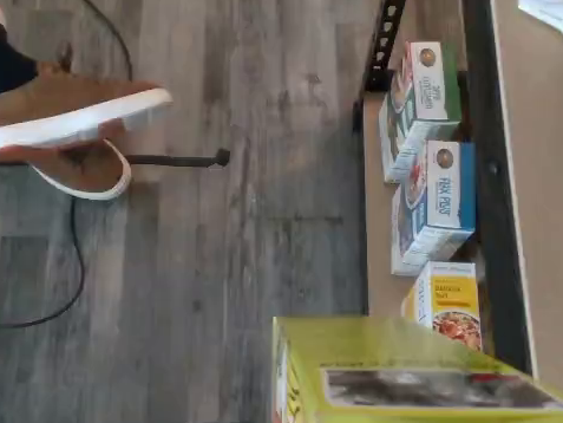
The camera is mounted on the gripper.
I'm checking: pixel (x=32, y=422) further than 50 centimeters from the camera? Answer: Yes
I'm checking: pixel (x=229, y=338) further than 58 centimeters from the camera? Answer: Yes
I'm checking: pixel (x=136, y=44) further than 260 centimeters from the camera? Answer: No
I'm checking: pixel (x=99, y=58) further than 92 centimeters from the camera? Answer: Yes
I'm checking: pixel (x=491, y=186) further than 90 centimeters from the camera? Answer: No
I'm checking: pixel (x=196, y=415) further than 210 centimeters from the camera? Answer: No
